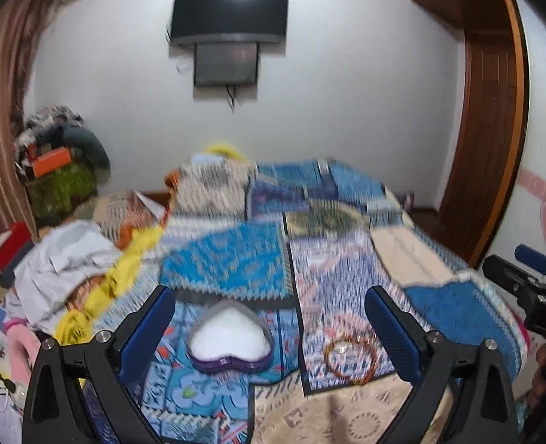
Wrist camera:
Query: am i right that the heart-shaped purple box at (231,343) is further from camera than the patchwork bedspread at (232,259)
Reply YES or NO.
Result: NO
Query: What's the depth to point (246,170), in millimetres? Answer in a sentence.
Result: Looking through the camera, point (246,170) is about 787 mm away.
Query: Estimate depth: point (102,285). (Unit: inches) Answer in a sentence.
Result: Point (102,285) lies at roughly 18.1 in from the camera.
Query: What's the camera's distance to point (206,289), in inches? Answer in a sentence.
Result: The camera is separated from point (206,289) by 13.0 in.
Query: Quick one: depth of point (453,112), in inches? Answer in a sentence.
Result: The estimated depth of point (453,112) from the camera is 59.6 in.
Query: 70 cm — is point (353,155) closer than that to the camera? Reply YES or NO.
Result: NO
